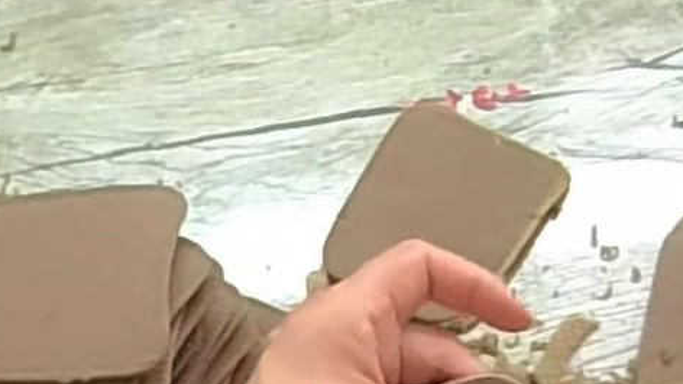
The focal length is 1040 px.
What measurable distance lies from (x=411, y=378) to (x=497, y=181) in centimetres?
21.0

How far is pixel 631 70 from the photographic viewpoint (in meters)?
0.59

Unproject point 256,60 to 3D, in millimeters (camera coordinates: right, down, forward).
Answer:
(-48, -76, 609)

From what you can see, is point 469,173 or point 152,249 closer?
point 152,249

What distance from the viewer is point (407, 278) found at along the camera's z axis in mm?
341

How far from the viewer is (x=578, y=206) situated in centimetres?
53.2

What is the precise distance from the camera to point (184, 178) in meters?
0.56

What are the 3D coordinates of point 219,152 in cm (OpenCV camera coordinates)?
(-6.5, -2.1, 56.7)

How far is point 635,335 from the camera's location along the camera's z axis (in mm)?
486

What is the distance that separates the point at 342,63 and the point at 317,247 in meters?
0.13

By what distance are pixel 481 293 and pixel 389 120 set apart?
23.7 centimetres

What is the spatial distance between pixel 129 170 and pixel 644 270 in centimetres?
27.2

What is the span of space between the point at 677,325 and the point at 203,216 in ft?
0.80

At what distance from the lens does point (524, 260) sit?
20.24 inches

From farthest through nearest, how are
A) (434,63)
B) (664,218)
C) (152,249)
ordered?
(434,63) → (664,218) → (152,249)

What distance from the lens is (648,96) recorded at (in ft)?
1.89

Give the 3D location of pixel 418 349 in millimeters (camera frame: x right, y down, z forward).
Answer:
(26, 53, 346)

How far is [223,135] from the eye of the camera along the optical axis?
0.58 metres

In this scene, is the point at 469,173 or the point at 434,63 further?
the point at 434,63

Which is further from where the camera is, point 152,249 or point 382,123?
point 382,123

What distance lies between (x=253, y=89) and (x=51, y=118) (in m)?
0.11

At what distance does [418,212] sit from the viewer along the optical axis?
0.53 m

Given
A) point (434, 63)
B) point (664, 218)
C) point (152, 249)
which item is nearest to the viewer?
point (152, 249)
